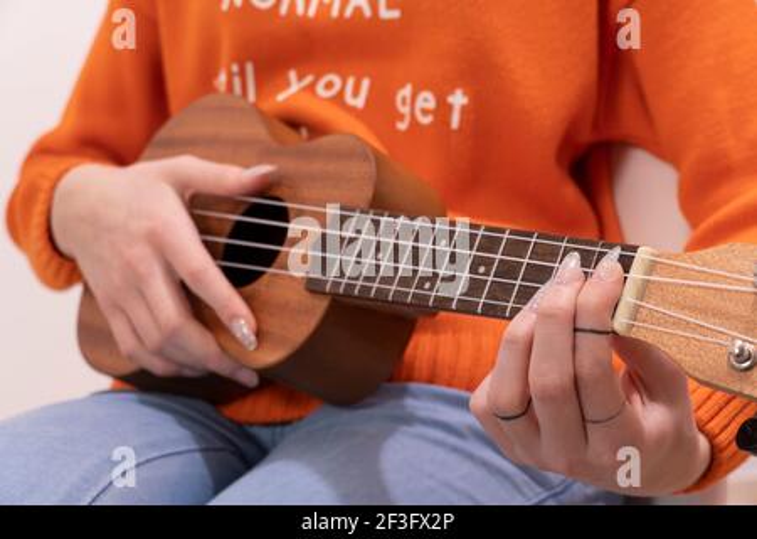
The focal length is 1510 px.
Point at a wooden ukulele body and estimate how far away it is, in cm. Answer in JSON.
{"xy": [281, 300], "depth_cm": 85.6}
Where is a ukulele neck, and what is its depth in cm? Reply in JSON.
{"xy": [443, 263], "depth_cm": 78.4}
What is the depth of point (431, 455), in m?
0.85
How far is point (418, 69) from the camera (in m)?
0.91
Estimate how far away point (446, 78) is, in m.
0.90
